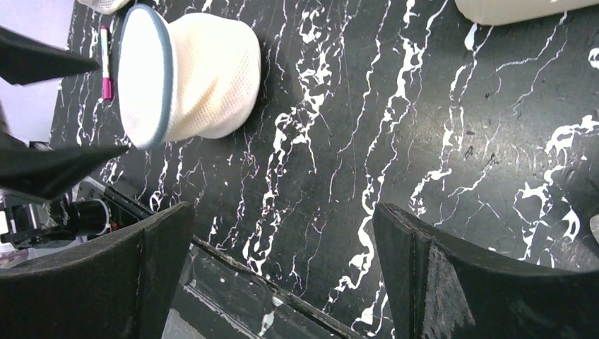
Q: Give me the depth of the bag located at (x=202, y=71). (in centimetres)
A: 32.9 cm
Q: Where's the bag located at (x=202, y=71) relative to the claw, left or right?
A: left
